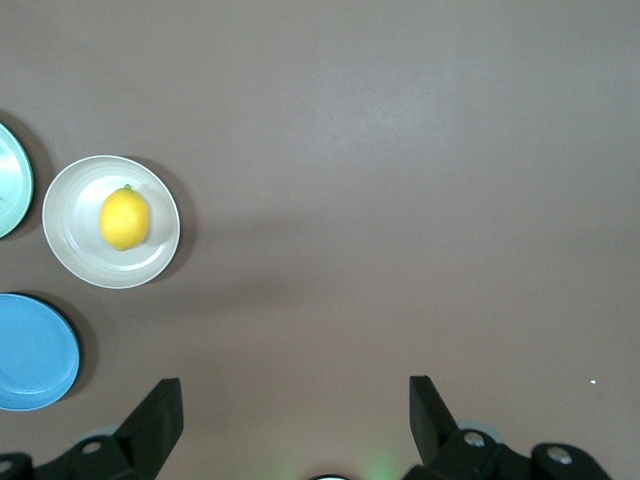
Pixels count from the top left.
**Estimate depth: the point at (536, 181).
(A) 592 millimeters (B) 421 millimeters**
A

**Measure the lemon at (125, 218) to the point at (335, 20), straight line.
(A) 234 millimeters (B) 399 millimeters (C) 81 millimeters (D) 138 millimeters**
B

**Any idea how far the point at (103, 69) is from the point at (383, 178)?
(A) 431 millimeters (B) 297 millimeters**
A

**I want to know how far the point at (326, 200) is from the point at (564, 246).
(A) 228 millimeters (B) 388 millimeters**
B

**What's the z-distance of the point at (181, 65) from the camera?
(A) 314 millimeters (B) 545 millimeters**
B

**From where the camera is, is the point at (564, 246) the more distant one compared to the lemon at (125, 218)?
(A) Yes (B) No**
A

